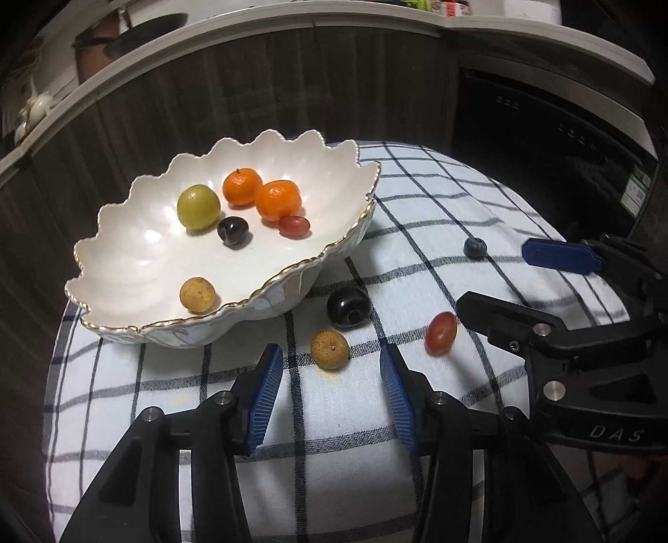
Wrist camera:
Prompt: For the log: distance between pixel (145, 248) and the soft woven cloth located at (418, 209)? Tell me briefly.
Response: About 29.5 centimeters, straight-line.

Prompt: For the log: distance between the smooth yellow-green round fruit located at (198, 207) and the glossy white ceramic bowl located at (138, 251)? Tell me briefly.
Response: About 8.5 centimeters, straight-line.

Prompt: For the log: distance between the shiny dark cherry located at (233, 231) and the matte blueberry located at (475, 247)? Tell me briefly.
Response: About 20.7 centimeters, straight-line.

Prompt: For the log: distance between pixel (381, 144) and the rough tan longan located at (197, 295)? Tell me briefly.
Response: About 36.8 centimeters, straight-line.

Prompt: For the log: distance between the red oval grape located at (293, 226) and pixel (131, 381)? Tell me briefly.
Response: About 18.6 centimeters, straight-line.

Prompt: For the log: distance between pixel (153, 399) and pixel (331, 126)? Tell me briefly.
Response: About 70.1 centimeters, straight-line.

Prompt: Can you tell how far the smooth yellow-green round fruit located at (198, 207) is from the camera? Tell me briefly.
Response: It's roughly 22.1 centimeters from the lens.

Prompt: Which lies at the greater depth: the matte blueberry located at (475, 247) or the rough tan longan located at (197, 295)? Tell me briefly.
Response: The matte blueberry is the more distant one.

